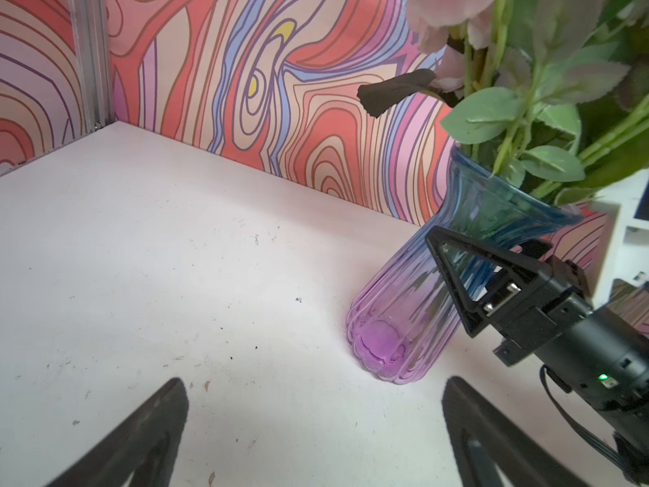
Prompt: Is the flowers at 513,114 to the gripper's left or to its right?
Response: Right, I think.

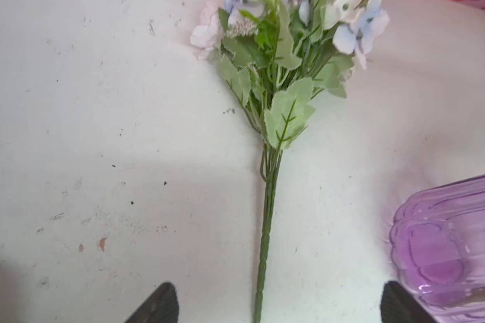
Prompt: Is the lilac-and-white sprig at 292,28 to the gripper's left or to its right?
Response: Right, I think.

